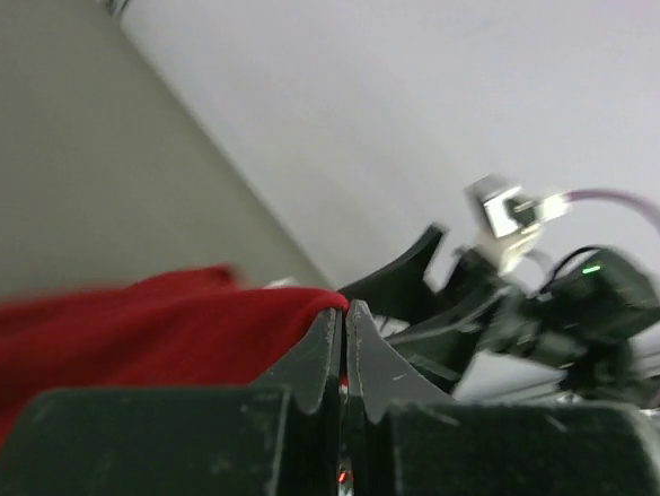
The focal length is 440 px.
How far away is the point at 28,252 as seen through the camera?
50.2 centimetres

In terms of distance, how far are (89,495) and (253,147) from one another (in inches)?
32.75

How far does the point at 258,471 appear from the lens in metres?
0.033

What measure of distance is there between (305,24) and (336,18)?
0.176 ft

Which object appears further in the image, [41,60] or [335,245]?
[335,245]

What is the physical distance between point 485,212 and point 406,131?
40.0 centimetres

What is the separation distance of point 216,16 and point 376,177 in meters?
0.379

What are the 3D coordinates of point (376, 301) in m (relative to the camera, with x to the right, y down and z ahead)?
(0.043, 0.049, 0.406)

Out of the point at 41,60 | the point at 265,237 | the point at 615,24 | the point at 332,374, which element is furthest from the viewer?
the point at 265,237

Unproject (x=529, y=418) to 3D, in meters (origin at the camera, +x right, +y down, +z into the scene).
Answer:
(0.015, 0.013, 0.032)

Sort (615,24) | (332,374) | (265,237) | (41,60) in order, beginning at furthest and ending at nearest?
(265,237) → (41,60) → (615,24) → (332,374)

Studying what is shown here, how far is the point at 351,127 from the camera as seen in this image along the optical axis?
29.02 inches

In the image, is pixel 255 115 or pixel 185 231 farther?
pixel 255 115

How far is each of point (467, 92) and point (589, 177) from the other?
221 millimetres

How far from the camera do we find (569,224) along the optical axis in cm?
68.0

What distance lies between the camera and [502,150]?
665 mm

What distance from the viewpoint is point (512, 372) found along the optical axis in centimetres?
84.7

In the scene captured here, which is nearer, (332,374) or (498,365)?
(332,374)

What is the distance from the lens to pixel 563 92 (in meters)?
0.601

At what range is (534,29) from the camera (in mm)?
583

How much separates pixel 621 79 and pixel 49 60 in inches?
31.00

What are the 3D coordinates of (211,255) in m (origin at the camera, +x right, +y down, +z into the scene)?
(-0.181, 0.012, 0.679)

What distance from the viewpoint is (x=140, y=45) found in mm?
809
